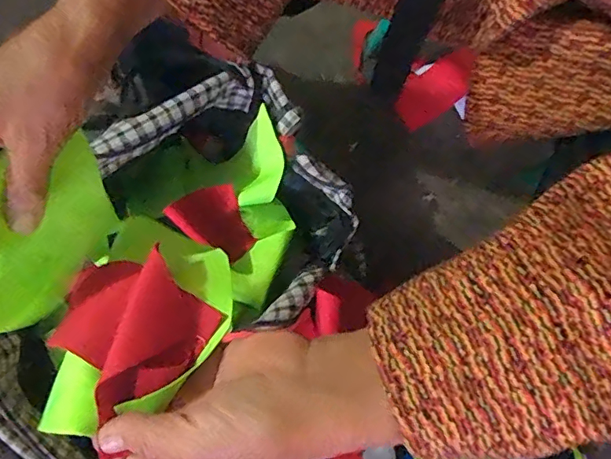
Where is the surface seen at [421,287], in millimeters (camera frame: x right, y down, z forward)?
(54, 28, 252)

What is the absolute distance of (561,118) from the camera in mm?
365

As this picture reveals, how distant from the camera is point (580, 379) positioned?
0.713 feet

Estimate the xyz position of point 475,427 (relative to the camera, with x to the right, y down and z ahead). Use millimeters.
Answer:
(68, 81, 219)

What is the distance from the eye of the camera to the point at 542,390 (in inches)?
8.57

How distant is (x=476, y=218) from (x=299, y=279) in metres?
0.321

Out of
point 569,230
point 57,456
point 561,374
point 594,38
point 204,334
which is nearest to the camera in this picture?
point 561,374

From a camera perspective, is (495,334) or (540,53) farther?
(540,53)

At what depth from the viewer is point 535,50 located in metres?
0.364

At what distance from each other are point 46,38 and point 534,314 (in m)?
0.253

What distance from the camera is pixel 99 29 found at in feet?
0.789

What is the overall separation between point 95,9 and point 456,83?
2.077 feet

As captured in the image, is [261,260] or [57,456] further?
[261,260]

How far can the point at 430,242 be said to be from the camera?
746 mm

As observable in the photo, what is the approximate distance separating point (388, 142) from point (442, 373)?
0.595m

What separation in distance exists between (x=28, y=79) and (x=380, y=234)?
586mm

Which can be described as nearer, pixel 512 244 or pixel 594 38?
pixel 512 244

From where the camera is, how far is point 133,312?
0.848ft

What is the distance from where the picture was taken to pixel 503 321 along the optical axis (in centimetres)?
22.2

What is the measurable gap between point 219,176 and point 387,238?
0.876ft

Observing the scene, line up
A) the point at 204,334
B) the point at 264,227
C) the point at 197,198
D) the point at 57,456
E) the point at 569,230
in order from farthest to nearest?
the point at 264,227 > the point at 197,198 > the point at 57,456 > the point at 204,334 > the point at 569,230

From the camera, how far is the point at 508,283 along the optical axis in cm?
23.1

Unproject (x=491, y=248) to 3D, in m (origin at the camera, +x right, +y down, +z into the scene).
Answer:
(0.085, 0.009, 0.249)
